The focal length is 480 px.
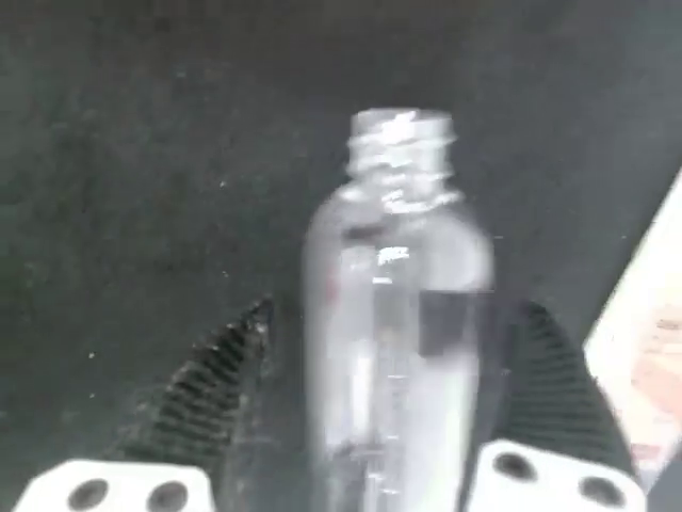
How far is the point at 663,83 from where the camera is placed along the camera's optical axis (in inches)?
5.70

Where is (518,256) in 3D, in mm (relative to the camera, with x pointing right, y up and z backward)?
(59, -2, -155)

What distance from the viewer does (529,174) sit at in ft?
0.472

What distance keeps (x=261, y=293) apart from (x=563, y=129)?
0.325ft

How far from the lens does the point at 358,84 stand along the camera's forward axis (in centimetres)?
12.0

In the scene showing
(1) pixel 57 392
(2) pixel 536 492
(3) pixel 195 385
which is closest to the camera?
(2) pixel 536 492

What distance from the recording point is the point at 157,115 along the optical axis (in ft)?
0.360

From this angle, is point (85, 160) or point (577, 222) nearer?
point (85, 160)

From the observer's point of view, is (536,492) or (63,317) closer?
(536,492)

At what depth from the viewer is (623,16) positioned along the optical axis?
0.436 feet

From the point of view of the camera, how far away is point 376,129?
0.408 ft

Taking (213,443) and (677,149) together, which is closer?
(213,443)

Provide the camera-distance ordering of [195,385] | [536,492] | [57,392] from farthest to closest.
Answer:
[57,392] > [195,385] > [536,492]

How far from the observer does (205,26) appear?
0.106 m

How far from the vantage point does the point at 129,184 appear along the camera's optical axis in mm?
114

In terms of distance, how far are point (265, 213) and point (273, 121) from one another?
24 millimetres

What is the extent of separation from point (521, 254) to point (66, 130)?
0.131 meters

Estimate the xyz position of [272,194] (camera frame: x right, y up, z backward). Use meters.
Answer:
(-0.016, 0.014, -0.124)

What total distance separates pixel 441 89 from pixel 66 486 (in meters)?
0.116

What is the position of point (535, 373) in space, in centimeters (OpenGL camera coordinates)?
(4.1, -2.5, -9.8)

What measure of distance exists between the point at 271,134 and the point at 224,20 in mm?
27

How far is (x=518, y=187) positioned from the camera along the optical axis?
145 millimetres

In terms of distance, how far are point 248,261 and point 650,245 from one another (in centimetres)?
13.6
